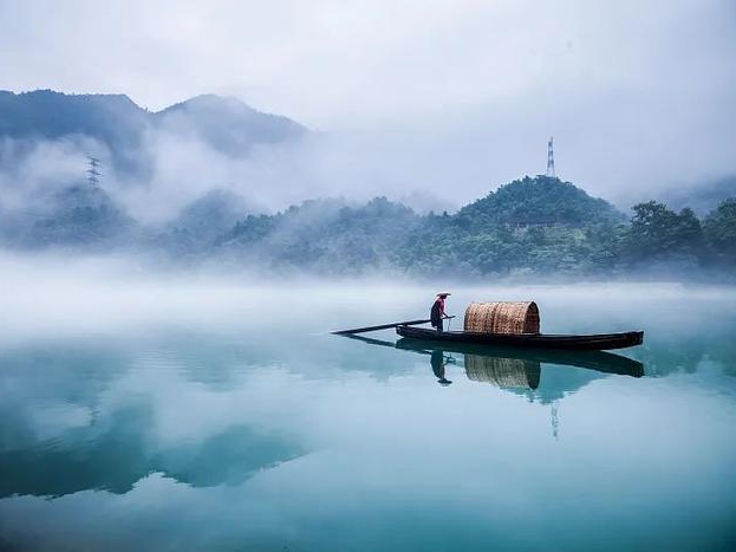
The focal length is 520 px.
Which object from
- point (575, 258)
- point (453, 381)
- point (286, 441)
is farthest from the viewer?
point (575, 258)

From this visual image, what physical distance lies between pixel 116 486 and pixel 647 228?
2706 inches

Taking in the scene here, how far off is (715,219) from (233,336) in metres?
62.3

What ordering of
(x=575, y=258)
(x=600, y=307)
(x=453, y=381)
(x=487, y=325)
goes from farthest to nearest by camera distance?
(x=575, y=258)
(x=600, y=307)
(x=487, y=325)
(x=453, y=381)

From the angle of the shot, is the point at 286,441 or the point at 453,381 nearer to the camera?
the point at 286,441

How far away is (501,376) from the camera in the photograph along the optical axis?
14512mm

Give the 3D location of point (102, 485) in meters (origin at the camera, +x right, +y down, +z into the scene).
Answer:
(-3.68, 2.90, 7.19)

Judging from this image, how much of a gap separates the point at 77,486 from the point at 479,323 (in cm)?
1409

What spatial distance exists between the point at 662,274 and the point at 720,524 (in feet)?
215

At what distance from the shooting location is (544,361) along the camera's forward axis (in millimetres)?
16715

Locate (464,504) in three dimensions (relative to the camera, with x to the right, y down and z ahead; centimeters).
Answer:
(122, 286, 654)

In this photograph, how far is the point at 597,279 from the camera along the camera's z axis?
232ft

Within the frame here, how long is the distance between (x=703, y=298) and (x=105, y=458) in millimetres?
61255

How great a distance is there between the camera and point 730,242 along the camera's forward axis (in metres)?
59.1

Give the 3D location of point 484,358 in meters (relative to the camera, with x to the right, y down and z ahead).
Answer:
(3.98, 2.81, 17.72)

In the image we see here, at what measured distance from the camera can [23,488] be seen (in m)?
7.14

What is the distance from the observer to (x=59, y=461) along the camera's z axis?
8.16 metres

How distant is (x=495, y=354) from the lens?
18.3 metres

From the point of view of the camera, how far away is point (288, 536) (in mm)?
5836

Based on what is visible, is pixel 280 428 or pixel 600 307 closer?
pixel 280 428

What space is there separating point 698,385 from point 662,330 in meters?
14.2

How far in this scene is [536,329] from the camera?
1831 cm

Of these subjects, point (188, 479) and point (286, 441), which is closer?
point (188, 479)
